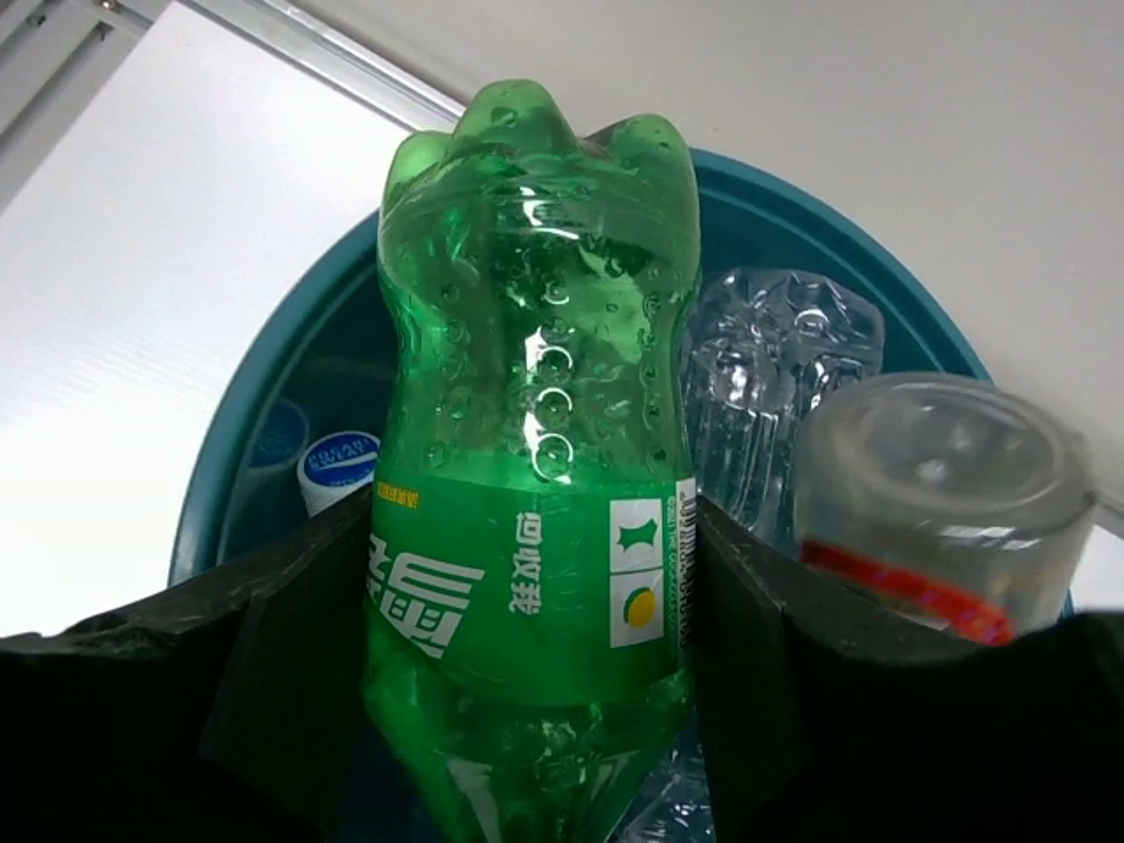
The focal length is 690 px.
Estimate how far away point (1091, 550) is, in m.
0.65
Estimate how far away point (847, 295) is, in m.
0.21
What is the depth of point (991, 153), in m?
0.40
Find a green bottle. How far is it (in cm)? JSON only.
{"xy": [529, 689], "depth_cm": 10.4}
